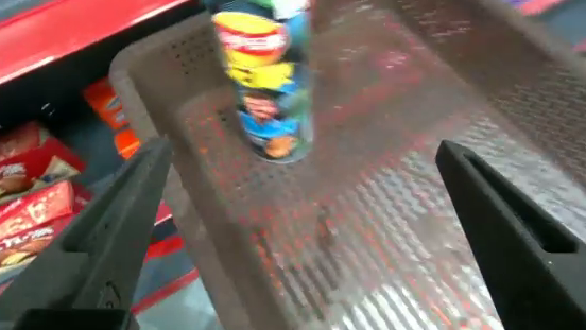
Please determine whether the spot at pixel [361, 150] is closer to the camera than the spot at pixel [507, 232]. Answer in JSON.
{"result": false}
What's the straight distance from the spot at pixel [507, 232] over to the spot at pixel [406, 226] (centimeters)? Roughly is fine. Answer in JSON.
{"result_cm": 26}
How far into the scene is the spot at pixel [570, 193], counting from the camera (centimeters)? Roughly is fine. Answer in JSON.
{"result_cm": 34}
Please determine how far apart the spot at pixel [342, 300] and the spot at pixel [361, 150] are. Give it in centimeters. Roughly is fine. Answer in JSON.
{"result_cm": 15}
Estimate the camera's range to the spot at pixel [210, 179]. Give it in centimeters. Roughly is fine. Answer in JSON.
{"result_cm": 36}
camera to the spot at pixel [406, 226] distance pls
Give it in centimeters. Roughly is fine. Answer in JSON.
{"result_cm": 34}
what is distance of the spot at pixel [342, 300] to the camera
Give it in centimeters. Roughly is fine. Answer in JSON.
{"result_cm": 31}
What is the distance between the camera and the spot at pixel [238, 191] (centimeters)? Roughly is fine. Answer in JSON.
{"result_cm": 36}
